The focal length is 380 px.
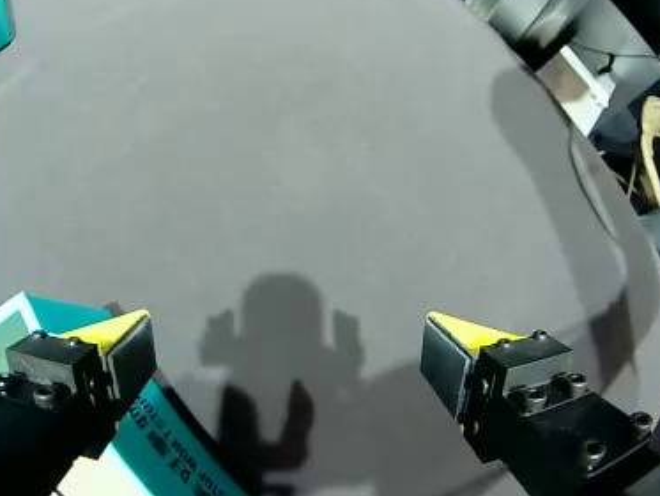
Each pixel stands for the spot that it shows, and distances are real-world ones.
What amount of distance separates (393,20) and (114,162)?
15.23 inches

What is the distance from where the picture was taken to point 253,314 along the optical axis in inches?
12.56

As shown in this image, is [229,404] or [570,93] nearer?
[229,404]

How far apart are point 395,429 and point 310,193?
0.240 m

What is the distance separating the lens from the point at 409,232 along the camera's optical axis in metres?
0.363

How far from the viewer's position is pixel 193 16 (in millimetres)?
369

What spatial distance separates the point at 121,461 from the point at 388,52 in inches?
18.60

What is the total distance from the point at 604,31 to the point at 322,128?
1.028m

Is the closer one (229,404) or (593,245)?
(229,404)

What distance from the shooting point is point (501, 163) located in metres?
0.405

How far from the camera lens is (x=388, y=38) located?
1.362 ft

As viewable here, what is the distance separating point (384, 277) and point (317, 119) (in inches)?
6.81

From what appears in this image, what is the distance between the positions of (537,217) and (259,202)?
319 mm

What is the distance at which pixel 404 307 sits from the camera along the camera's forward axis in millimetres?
346

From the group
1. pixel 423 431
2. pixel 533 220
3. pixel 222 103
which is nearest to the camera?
pixel 423 431

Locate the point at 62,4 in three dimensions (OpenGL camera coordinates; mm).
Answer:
(-372, 321, -336)

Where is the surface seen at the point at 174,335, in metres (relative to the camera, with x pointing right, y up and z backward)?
(-0.132, -0.080, -0.300)

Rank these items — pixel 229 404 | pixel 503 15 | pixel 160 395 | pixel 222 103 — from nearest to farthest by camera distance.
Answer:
pixel 160 395 < pixel 229 404 < pixel 222 103 < pixel 503 15

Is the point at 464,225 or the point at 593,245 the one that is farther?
the point at 593,245

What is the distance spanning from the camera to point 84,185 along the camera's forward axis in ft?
1.007

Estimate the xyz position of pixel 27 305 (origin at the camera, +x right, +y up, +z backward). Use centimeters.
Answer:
(-16.4, -4.0, -15.6)

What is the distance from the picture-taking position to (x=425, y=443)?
0.323 meters

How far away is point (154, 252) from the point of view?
0.311m
